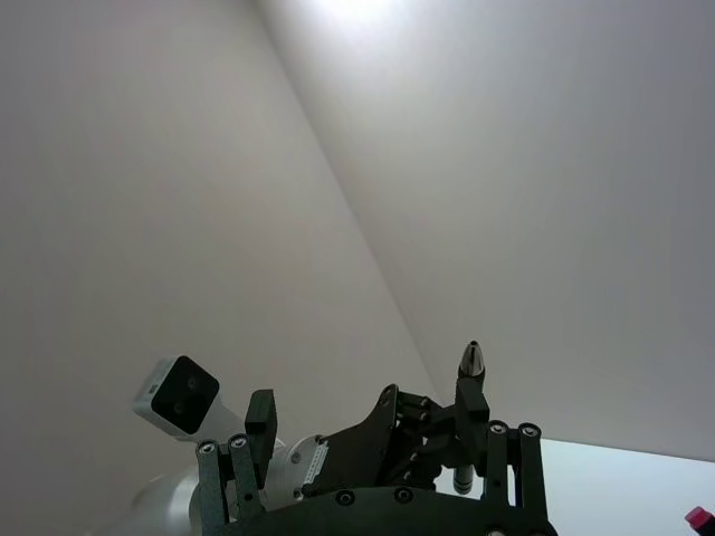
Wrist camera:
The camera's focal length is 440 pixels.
(1) Who's closer to the camera, the point at (x=571, y=260) or the point at (x=276, y=296)?
Options: the point at (x=276, y=296) | the point at (x=571, y=260)
Solution: the point at (x=571, y=260)
(2) What is the true 3D distance from the point at (x=571, y=260) to the point at (x=456, y=251)?
Options: 225 millimeters | 133 millimeters
Solution: 225 millimeters
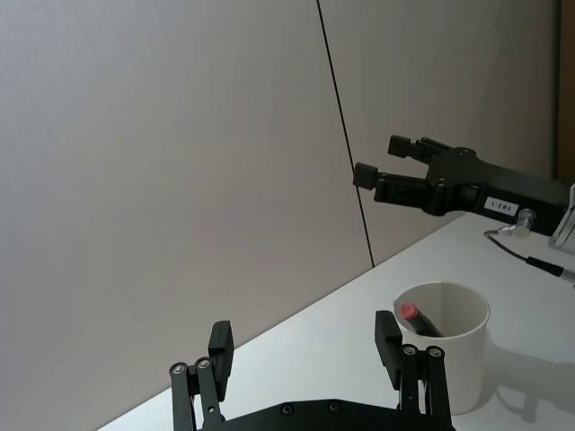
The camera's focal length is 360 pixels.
(3) Who's closer to the camera, the point at (x=343, y=379) or the point at (x=373, y=48)?
Options: the point at (x=343, y=379) | the point at (x=373, y=48)
Solution: the point at (x=343, y=379)
(4) What is the true 3D distance from the point at (x=267, y=406) to the point at (x=338, y=233)?
Options: 281 millimeters | 846 millimeters | 1468 millimeters | 488 millimeters
Solution: 281 millimeters
